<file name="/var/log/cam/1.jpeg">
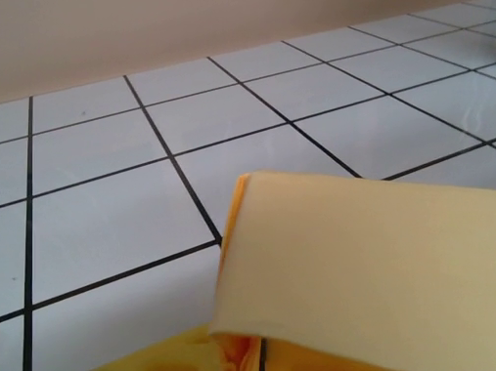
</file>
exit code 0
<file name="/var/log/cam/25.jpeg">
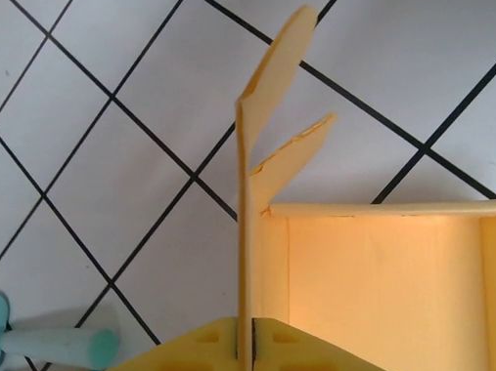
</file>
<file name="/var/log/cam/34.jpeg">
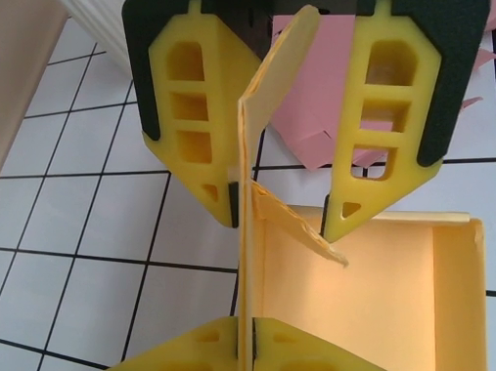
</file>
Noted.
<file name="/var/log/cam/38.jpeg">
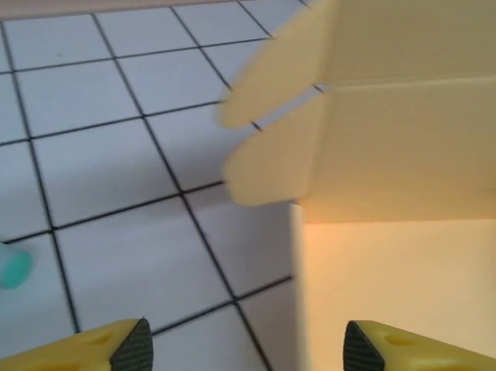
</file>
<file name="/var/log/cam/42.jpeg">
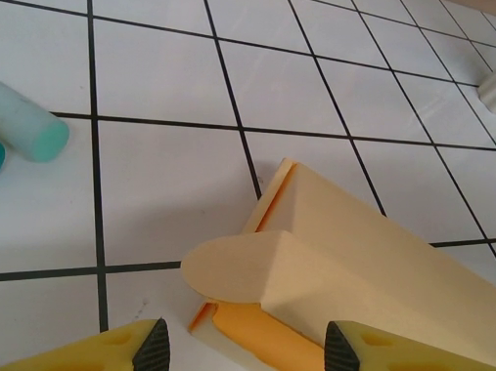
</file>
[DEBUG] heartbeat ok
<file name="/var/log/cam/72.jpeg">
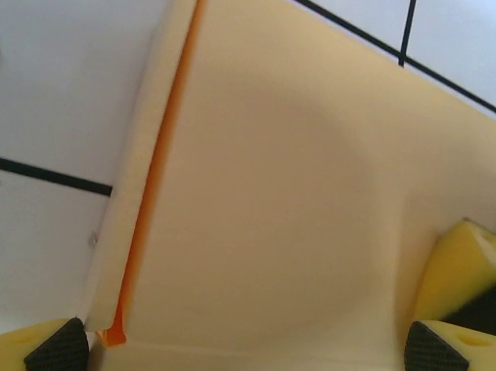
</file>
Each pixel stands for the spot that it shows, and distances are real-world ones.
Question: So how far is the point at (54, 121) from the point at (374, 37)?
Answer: Approx. 147 mm.

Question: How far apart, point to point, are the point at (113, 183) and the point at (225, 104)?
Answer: Approx. 55 mm.

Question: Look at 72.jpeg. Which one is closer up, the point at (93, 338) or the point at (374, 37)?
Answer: The point at (93, 338).

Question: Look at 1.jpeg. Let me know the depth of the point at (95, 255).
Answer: Approx. 208 mm.

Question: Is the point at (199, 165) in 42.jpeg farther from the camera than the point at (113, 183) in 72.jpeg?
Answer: Yes.

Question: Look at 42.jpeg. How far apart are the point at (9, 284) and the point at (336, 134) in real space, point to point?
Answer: Approx. 249 mm.

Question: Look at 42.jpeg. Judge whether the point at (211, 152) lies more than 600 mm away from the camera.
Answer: No.

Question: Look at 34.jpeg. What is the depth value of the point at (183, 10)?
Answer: Approx. 96 mm.

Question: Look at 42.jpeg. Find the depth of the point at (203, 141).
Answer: Approx. 261 mm.

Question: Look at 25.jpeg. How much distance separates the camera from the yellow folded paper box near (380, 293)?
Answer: Approx. 204 mm.

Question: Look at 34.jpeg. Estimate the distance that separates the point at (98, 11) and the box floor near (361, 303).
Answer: Approx. 376 mm.

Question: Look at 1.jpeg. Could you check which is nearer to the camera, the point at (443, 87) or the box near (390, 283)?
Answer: The box near (390, 283).

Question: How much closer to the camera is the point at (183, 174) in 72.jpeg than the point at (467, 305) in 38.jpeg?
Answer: 124 mm.

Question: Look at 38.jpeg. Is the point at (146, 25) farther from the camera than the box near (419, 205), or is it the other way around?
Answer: The point at (146, 25).

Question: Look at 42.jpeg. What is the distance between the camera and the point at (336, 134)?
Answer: Approx. 319 mm.

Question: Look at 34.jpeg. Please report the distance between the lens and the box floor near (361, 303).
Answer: Approx. 207 mm.

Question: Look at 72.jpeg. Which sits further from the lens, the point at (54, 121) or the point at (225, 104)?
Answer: The point at (54, 121).

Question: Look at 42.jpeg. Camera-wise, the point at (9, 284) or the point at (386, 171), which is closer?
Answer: The point at (9, 284).

